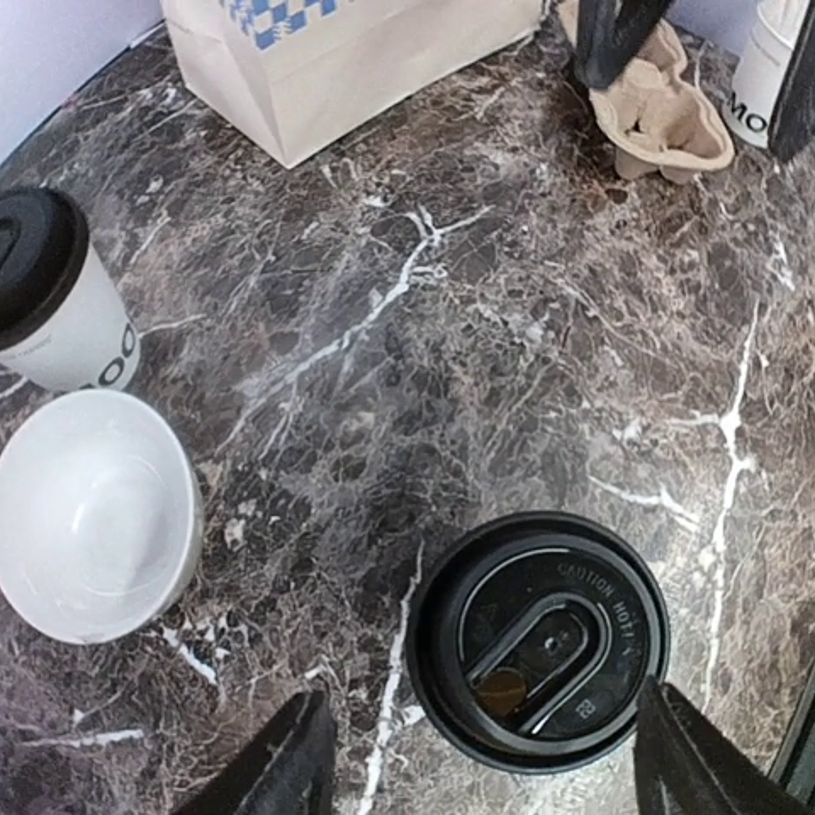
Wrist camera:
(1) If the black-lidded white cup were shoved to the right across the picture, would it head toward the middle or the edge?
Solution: the middle
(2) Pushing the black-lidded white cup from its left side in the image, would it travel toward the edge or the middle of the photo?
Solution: the middle
